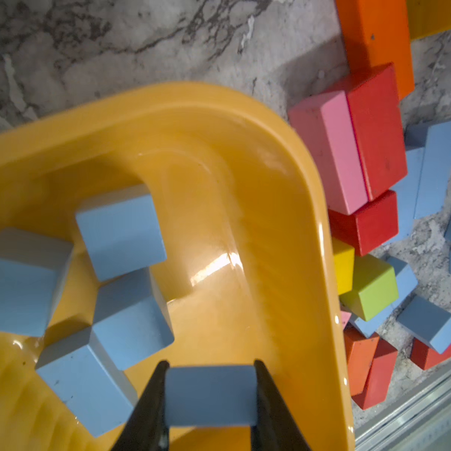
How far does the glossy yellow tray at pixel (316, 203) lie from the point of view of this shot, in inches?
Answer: 3.3 inches
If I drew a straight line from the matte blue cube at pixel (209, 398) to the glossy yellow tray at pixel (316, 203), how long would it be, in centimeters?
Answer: 6.6 centimeters
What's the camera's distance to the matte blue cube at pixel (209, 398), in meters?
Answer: 0.073 meters
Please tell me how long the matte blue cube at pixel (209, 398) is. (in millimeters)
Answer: 26 millimeters
